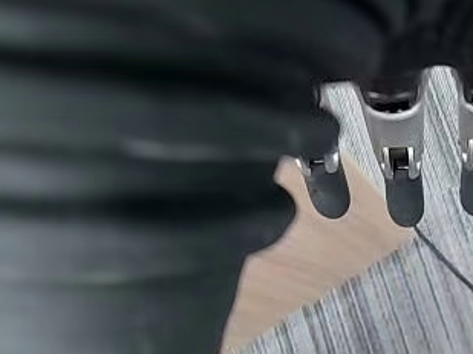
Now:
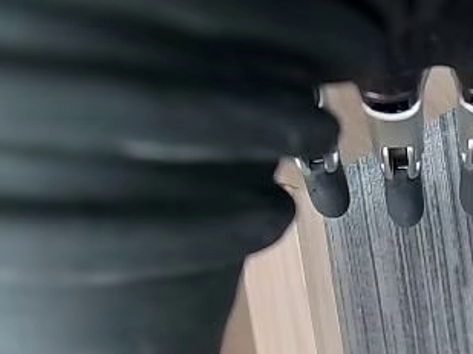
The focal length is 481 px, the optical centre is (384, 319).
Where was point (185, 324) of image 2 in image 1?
on the gripper
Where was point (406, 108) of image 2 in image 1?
on the gripper
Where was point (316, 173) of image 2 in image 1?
on the gripper
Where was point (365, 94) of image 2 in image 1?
on the gripper
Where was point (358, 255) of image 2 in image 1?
out of view
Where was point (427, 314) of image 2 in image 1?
out of view
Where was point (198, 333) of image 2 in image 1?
on the gripper
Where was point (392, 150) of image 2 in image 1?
on the gripper
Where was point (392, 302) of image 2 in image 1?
out of view
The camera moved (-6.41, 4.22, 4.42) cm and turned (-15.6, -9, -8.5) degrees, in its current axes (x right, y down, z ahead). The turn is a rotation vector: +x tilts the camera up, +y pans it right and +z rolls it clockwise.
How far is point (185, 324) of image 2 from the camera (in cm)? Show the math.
Match in image 1: it moves with the camera, so can't triangulate
Depth ≈ 6.1 cm
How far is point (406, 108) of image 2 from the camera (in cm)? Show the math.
Match in image 1: it moves with the camera, so can't triangulate
Depth ≈ 13.3 cm
